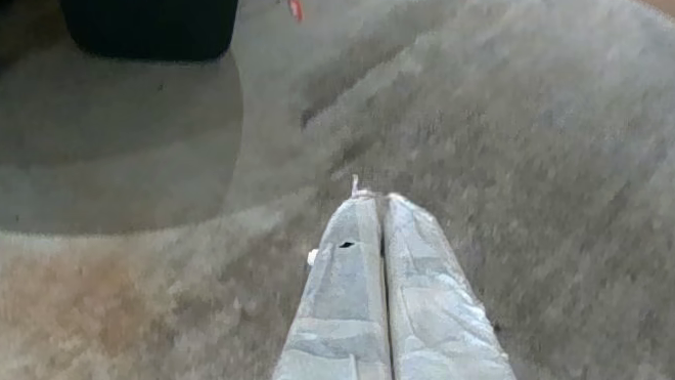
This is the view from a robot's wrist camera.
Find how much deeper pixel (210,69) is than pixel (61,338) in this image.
31.2 cm.

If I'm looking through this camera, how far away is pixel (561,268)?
88.9 cm.

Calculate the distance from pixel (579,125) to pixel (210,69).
59.2 cm.

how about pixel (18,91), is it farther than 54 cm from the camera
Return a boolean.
True

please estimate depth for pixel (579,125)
107.1 cm.

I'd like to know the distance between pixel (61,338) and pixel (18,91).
42.8 cm.

